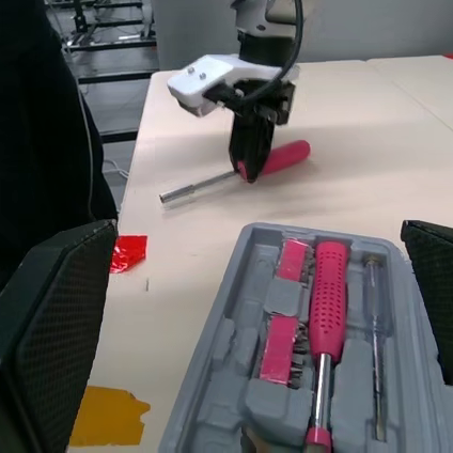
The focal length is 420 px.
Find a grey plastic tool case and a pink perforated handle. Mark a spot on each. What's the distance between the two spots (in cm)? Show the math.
Grey plastic tool case: at (224, 399), depth: about 22.6 cm
Pink perforated handle: at (328, 298), depth: about 26.8 cm
Gap in the image plane: about 8.1 cm
Depth gap = 26.8 - 22.6 = 4.2 cm
Total distance = sqrt(gap in the image plane^2 + depth gap^2) = sqrt(8.1^2 + 4.2^2) = 9.1 cm
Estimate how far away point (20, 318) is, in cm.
6.0
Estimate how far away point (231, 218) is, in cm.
37.7
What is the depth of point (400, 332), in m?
0.242
